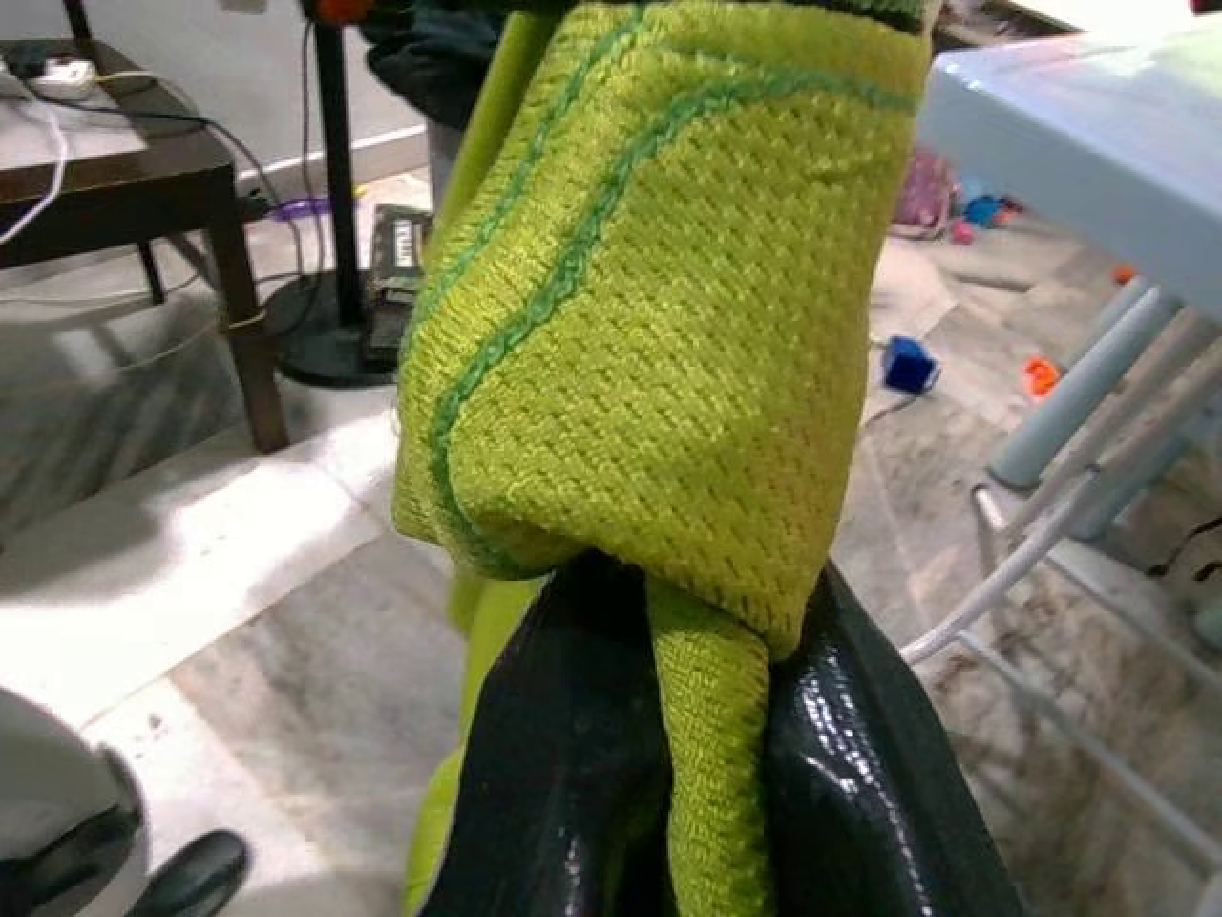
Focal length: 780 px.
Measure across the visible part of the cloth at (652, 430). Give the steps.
Real size ~ 3.9 cm
Edges: (401, 385), (846, 466)
Apparent size = sqrt((846 - 401)**2 + (466 - 385)**2) = 452 px
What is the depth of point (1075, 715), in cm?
105.0
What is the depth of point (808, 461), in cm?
6.1
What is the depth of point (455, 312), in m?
0.067
